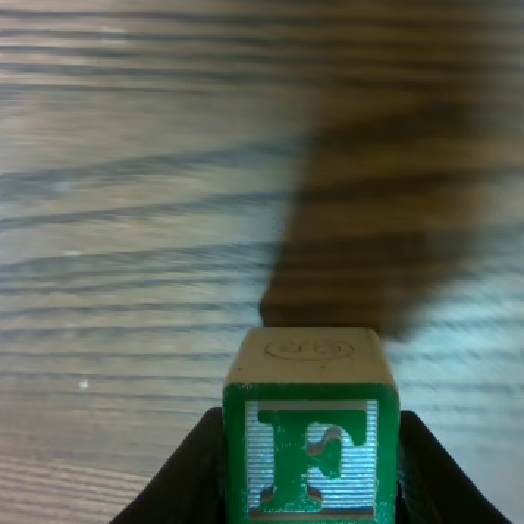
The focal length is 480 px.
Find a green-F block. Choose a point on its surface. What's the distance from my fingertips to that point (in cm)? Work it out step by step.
Where the fingertips would meet: pixel (326, 435), depth ≈ 9.5 cm
Green-F block: pixel (310, 389), depth ≈ 7.5 cm
Ahead = object depth - fingertip depth = 7.5 - 9.5 = -2.0 cm
Right of the fingertips ≈ -0.2 cm
Down from the fingertips ≈ -1.5 cm
Total distance = sqrt(ahead^2 + right^2 + down^2) = sqrt((-2.0)^2 + (-0.2)^2 + (-1.5)^2) = 2.5 cm
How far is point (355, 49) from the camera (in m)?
0.081
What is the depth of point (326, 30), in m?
0.081
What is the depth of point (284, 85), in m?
0.086
